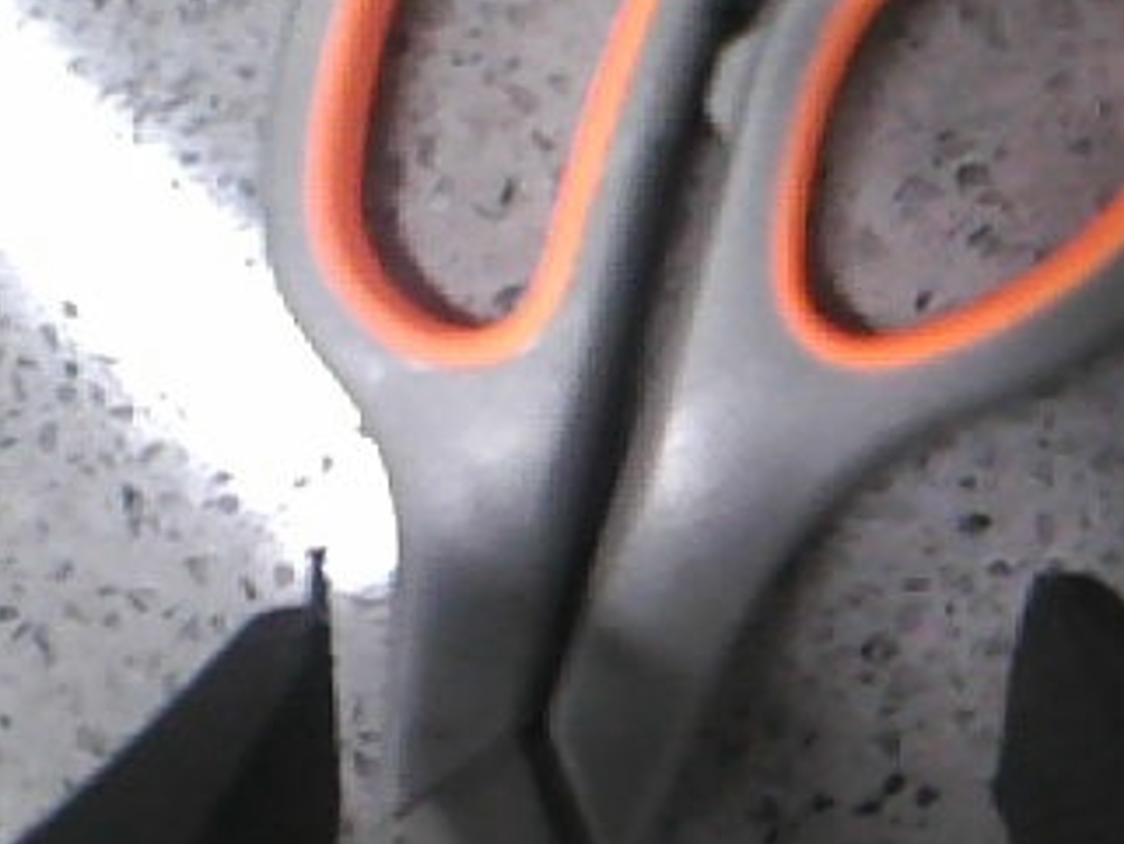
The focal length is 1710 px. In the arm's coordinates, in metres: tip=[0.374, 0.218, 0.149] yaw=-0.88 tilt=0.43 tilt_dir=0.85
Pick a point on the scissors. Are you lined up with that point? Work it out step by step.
Scissors: at (590, 544)
Spot straight below the gripper: (706, 664)
Error right in the image ≈ -0.009 m
Error up in the image ≈ 0.010 m
Image right, in the arm's axes = (cos(yaw), sin(yaw)) = (cos(-0.88), sin(-0.88)) = (0.637, -0.771)
Image up, in the arm's axes = (-sin(yaw), cos(yaw)) = (0.771, 0.637)
Move = error right × image right + error up × image up = -0.009 × (0.637, -0.771) + 0.010 × (0.771, 0.637) = (0.002, 0.013) m
Goal = tip + move = (0.374, 0.218) + (0.002, 0.013) = (0.376, 0.231) m
Distance to move = √(0.002² + 0.013²) = 0.013 m
Lined up (within 0.02 m)? 0.013 < 0.02, so yes
